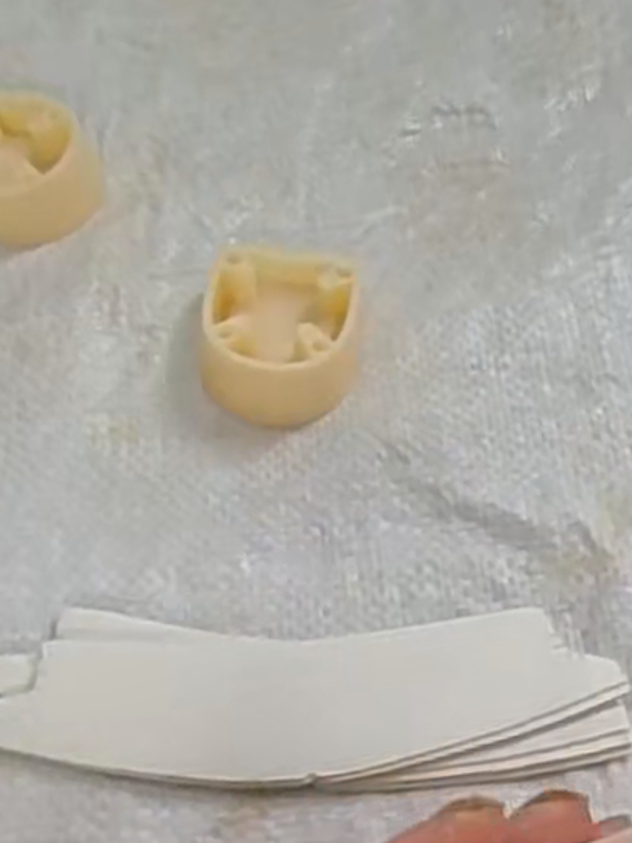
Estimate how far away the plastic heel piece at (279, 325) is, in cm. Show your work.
Opposite edges: (276, 249), (276, 428)
Actual span ≈ 5.3 cm
Span in the image = 428 - 249 = 179 px
Focal length ≈ 1110 px
Depth = focal length * actual span / span in the image = 1110 * 5.3 / 179 = 32.9 cm
